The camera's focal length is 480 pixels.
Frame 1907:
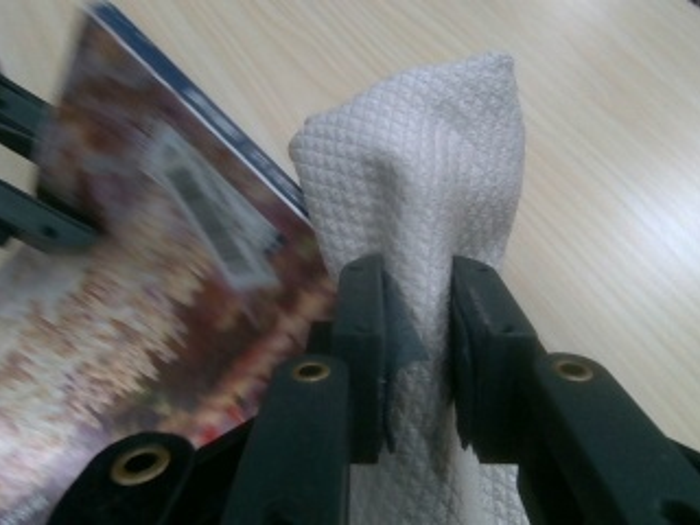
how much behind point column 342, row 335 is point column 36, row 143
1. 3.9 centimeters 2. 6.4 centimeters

2.

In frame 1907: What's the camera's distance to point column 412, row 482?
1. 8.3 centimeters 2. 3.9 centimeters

1.

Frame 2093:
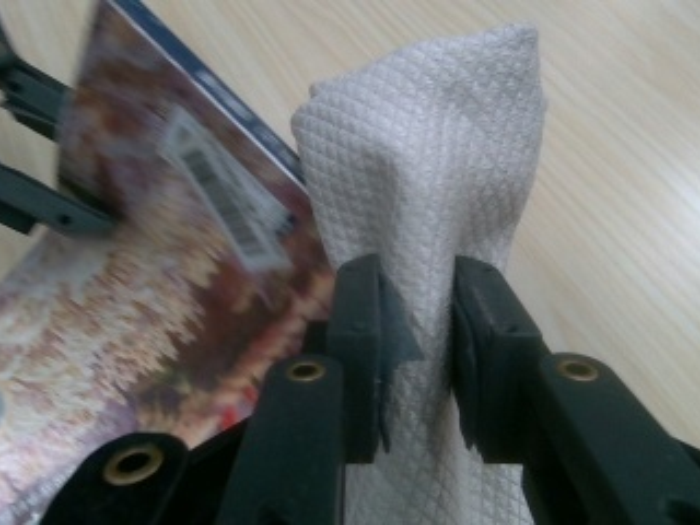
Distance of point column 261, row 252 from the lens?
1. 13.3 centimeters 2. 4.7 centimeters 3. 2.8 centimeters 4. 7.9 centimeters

1.

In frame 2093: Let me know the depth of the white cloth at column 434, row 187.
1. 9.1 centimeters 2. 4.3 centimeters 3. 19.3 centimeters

1.

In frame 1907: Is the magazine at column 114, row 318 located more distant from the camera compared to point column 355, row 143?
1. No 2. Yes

2.

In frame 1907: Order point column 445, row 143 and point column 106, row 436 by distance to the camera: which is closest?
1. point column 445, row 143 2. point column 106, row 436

1.

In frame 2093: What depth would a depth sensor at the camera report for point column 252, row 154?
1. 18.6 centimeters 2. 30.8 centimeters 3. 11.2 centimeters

3.

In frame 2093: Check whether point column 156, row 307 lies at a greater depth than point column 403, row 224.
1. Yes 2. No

1.

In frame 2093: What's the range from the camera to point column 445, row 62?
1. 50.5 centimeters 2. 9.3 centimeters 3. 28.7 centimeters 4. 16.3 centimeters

2.

